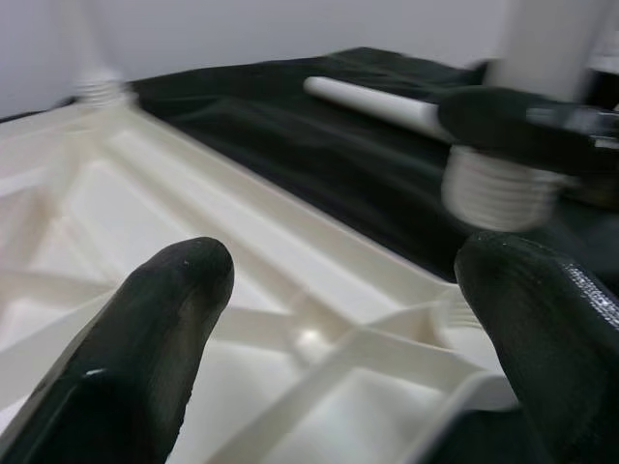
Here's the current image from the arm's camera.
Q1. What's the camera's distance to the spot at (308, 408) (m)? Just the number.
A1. 0.175

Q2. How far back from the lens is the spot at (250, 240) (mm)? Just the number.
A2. 264

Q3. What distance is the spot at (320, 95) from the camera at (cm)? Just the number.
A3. 48.8

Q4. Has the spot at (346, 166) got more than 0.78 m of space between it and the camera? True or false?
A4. False

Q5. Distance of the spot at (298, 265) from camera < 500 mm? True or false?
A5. True

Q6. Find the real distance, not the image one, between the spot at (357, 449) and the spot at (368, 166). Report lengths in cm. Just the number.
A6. 24.9

